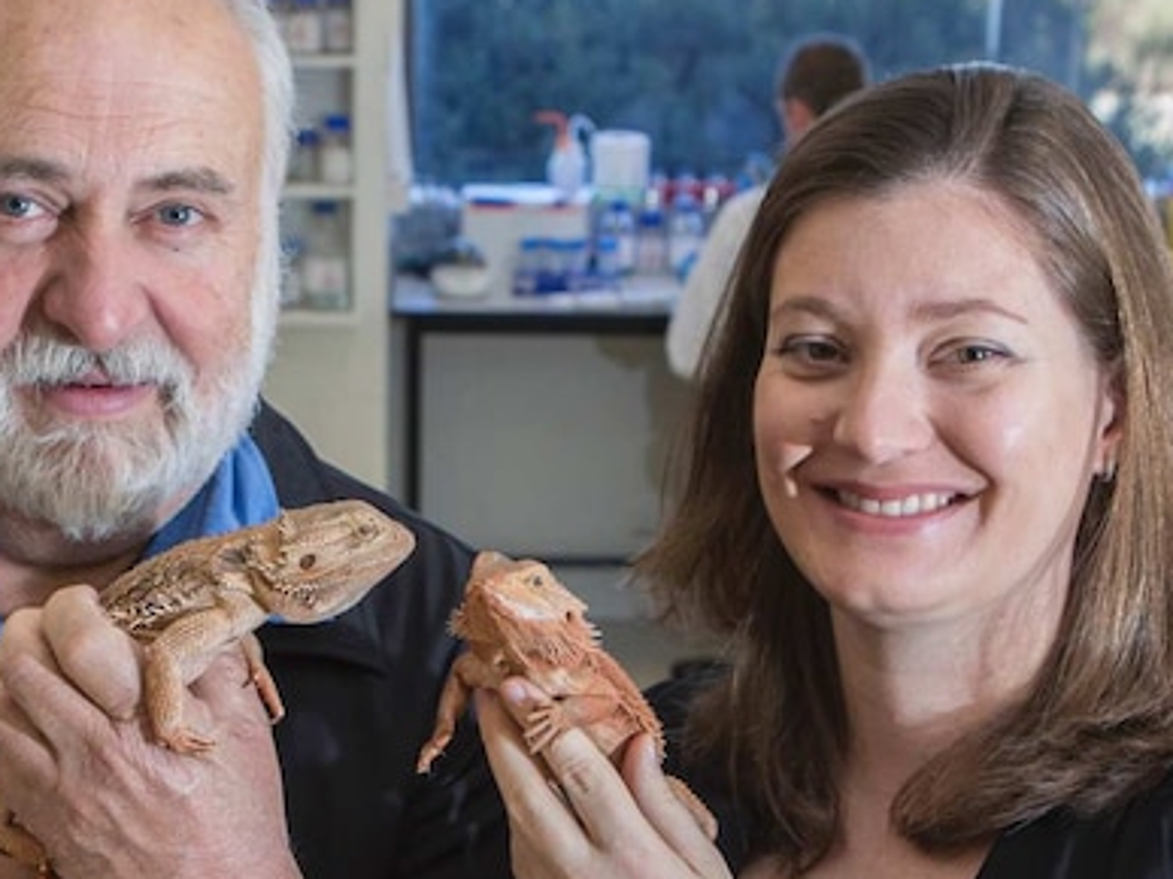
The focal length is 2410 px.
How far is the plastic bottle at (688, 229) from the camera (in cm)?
737.1
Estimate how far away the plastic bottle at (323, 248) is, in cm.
664.8
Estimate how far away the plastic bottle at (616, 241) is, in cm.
729.7
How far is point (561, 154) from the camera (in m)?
7.438
